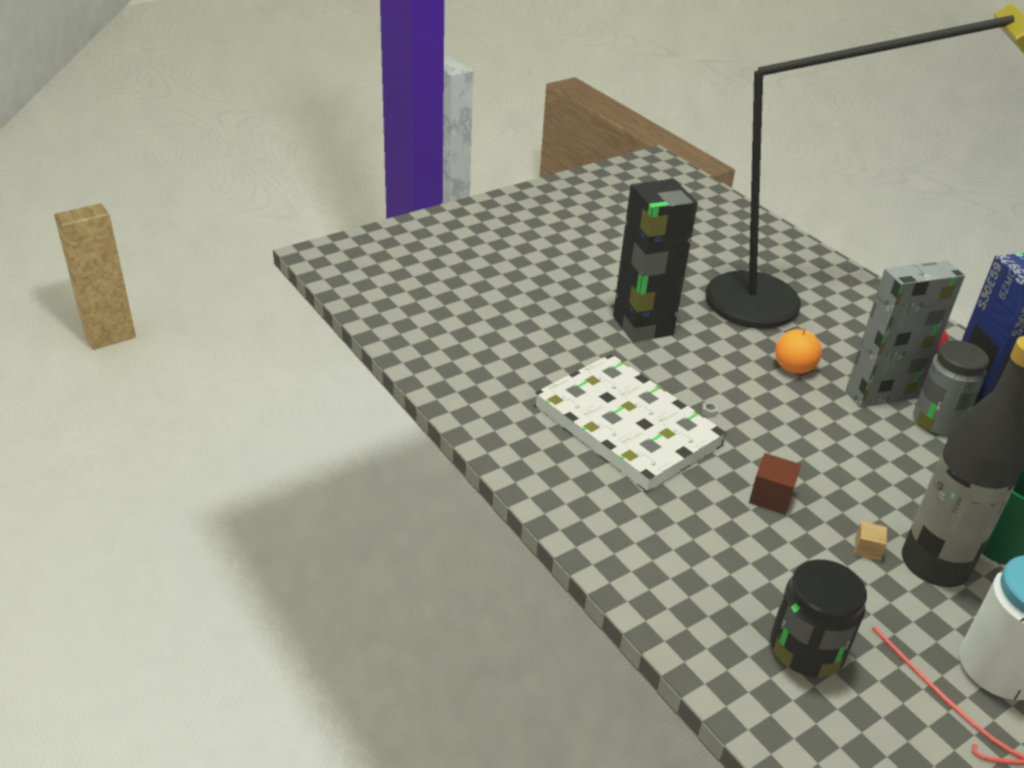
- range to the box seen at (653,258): 1.4 m
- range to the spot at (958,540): 1.1 m
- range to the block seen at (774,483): 1.2 m
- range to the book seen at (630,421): 1.3 m
